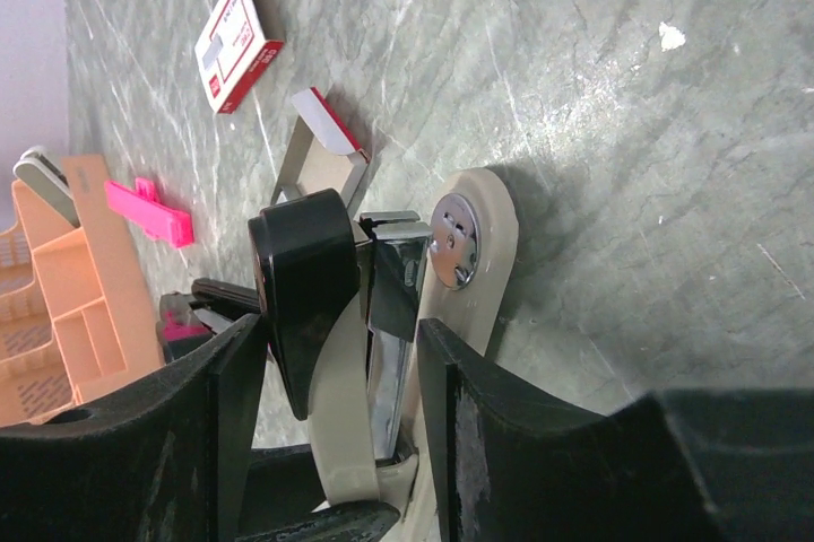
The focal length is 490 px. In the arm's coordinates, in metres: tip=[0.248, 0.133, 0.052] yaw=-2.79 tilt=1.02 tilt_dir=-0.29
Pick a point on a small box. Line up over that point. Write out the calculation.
Small box: at (241, 40)
Where the gripper would land: (421, 304)
Offset right in the picture ≈ -0.117 m
Offset up in the picture ≈ 0.093 m
Picture right, in the arm's axes = (cos(yaw), sin(yaw)) = (cos(-2.79), sin(-2.79)) = (-0.939, -0.344)
Picture up, in the arm's axes = (-sin(yaw), cos(yaw)) = (0.344, -0.939)
Move = offset right × picture right + offset up × picture up = -0.117 × (-0.939, -0.344) + 0.093 × (0.344, -0.939) = (0.142, -0.047) m
Target = tip + move = (0.248, 0.133) + (0.142, -0.047) = (0.390, 0.086) m
Distance to move = √(0.142² + (-0.047)²) = 0.150 m
Lined up already (within 0.02 m)? 0.150 ≥ 0.02, so no
